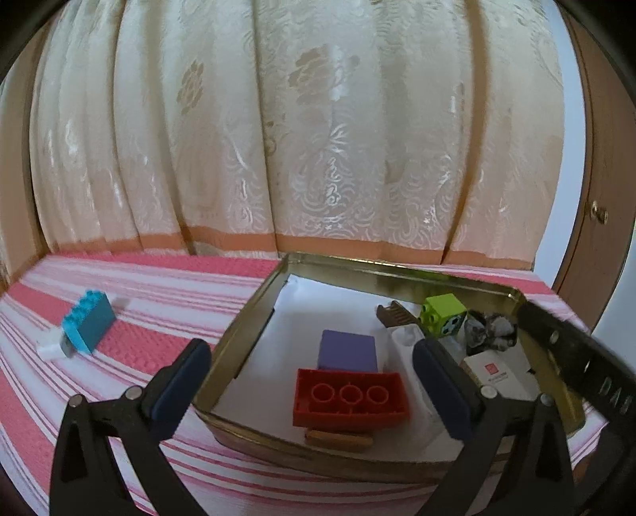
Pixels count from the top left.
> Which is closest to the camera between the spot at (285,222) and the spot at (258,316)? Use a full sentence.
Measured from the camera, the closer of the spot at (285,222) and the spot at (258,316) is the spot at (258,316).
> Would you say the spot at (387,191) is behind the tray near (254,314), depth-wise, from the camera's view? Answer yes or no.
yes
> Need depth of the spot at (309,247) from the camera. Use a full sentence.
Seen from the camera, the spot at (309,247) lies at a depth of 14.3 inches.
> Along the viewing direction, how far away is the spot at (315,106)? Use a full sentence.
The distance from the camera to the spot at (315,106) comes out to 9.9 inches.
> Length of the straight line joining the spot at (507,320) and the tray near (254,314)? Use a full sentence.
Measured in 3D, the distance from the spot at (507,320) to the tray near (254,314) is 8.8 inches.
